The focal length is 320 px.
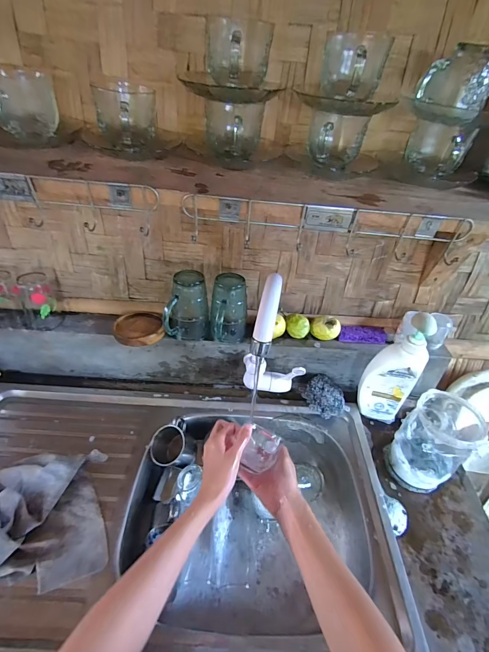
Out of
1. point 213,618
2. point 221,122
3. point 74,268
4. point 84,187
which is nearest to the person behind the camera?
point 84,187

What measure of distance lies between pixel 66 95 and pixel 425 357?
719mm

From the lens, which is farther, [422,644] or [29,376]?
[29,376]

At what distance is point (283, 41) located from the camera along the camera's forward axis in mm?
462

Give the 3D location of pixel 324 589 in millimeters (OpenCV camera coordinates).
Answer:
(90, 296, 362)

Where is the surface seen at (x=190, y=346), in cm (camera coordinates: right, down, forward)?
(-11.0, 4.1, 65.3)

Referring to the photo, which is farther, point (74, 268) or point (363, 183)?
point (74, 268)

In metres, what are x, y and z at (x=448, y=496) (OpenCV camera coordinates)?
(0.346, 0.289, 0.546)

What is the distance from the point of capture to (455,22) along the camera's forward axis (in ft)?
1.485

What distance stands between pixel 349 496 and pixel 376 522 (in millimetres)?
86

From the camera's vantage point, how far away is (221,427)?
0.506m

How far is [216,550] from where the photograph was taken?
1.738 ft

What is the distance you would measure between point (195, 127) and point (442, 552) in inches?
29.91

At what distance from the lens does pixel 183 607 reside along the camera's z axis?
1.620 ft

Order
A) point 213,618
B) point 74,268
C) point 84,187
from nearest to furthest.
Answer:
point 84,187 → point 213,618 → point 74,268

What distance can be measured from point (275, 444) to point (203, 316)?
0.273 metres

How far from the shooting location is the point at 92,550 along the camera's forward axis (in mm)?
461

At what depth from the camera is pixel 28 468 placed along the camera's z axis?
532 millimetres

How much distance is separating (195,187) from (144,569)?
431 mm

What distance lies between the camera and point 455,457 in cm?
54.1

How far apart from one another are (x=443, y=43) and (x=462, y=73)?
110 millimetres

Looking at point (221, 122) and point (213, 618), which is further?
point (213, 618)

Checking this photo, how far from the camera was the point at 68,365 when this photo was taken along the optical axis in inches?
27.43
